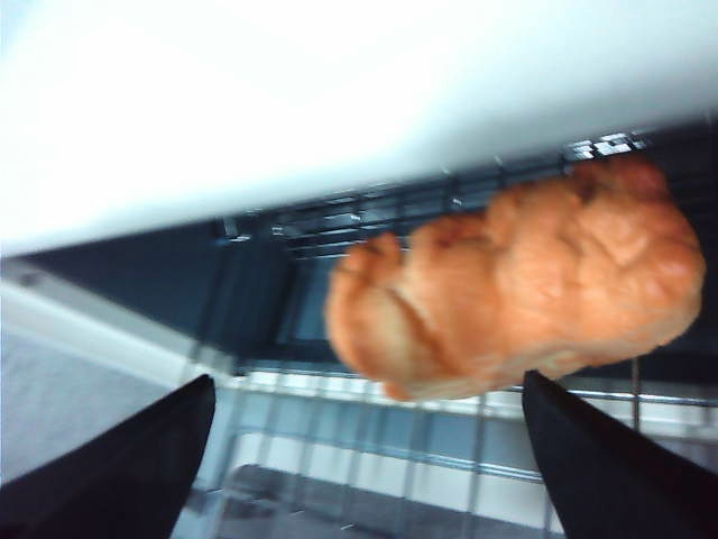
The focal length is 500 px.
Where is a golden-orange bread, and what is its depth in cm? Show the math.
Location: (577, 272)
Edges: (337, 353), (692, 230)
Size in pixels = √((692 - 337)² + (353 - 230)²) = 376 px
True size ≈ 10.2 cm
Distance from the camera = focal length × true size / size in pixels = 500 × 10.2 / 376 = 13.6 cm
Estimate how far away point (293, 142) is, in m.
0.085
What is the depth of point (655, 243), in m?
0.119
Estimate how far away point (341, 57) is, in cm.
7.3
